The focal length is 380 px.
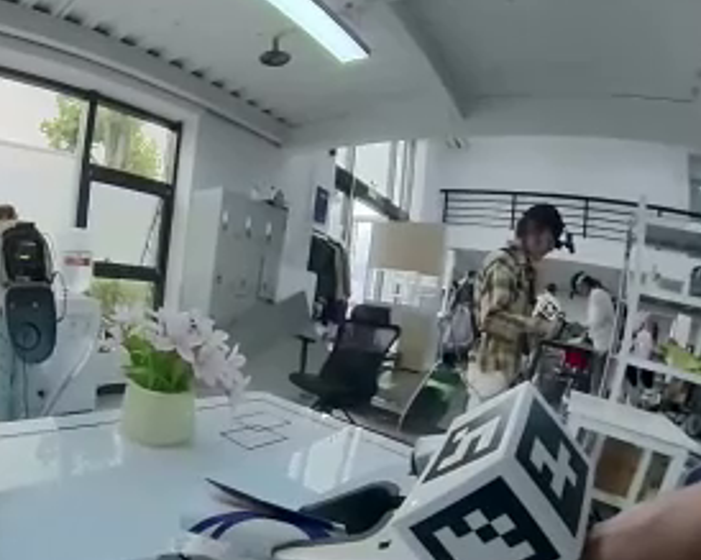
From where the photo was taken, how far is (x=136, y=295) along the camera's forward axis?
3247 millimetres

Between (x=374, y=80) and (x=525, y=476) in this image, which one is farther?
(x=374, y=80)

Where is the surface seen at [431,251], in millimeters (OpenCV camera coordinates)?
(1005, -354, 5222)

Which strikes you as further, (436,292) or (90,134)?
(436,292)

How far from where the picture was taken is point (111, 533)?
245mm

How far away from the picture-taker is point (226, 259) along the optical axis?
3.206m

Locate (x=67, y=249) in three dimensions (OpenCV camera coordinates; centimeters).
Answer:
(-176.5, -28.2, 206.3)

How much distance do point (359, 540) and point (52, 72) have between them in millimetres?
3460

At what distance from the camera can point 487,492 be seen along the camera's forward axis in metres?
0.162

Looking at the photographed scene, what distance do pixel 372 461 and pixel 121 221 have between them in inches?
129.61

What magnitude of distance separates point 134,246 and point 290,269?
1.584 m

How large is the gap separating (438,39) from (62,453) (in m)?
3.191

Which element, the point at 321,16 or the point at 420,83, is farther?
the point at 420,83

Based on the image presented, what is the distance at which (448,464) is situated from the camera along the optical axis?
194 mm

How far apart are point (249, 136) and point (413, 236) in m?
2.394

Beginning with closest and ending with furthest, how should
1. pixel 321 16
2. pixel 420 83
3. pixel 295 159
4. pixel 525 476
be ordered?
pixel 525 476 < pixel 321 16 < pixel 420 83 < pixel 295 159

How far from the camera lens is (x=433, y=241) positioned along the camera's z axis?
5217mm

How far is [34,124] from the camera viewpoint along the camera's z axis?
89.43 inches

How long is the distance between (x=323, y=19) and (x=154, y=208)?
2266 mm

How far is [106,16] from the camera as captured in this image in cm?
219.0

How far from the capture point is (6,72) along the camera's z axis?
2.015 metres

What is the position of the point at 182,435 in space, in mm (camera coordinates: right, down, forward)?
(-222, 217, 471)

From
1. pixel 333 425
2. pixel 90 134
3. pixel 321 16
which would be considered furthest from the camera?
pixel 90 134
